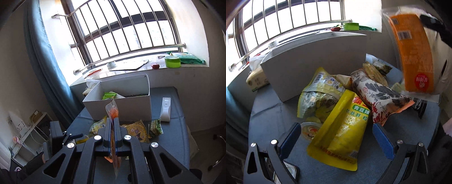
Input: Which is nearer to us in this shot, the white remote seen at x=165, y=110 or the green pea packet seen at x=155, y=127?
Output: green pea packet
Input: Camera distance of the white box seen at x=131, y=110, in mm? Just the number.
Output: 313
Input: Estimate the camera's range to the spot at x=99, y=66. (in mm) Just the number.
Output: 1165
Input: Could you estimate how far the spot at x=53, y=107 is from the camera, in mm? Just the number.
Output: 832
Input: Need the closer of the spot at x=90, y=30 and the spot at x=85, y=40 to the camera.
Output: spot at x=90, y=30
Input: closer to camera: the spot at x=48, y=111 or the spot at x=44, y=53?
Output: spot at x=44, y=53
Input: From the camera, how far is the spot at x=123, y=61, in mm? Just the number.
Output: 897
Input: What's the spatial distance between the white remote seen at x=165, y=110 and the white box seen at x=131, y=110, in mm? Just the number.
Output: 141
